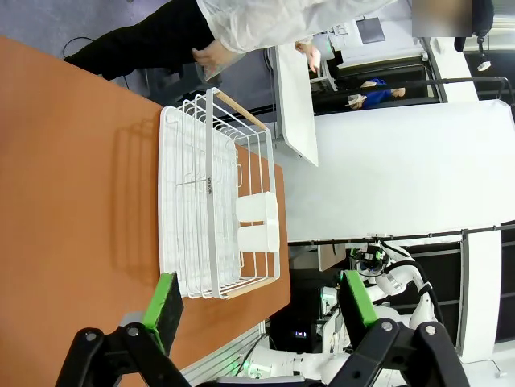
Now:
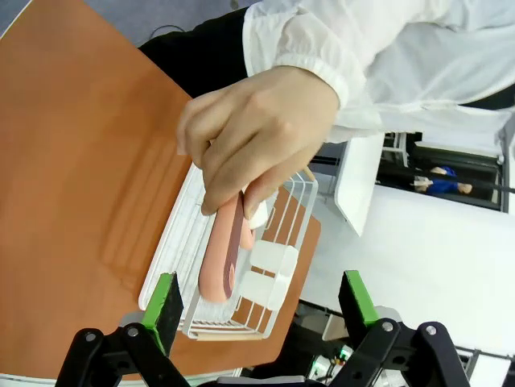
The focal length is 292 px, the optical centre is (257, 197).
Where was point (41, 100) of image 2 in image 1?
[13, 146]
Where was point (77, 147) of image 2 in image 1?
[60, 175]
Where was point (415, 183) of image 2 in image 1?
[350, 103]
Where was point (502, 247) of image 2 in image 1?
[452, 133]
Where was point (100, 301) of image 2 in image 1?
[131, 306]
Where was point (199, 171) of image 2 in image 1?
[168, 156]
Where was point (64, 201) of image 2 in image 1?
[68, 229]
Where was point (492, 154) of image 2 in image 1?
[414, 54]
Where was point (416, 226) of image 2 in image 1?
[365, 140]
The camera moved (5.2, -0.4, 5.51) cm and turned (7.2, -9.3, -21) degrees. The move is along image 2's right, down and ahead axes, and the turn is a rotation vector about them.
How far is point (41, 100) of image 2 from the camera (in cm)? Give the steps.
Match in image 1: (13, 146)
Lens distortion: too large to triangulate
Depth by eye ≈ 31.2 cm
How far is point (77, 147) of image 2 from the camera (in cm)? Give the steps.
Match in image 1: (60, 175)
Lens distortion: too large to triangulate
Depth by eye ≈ 37.5 cm
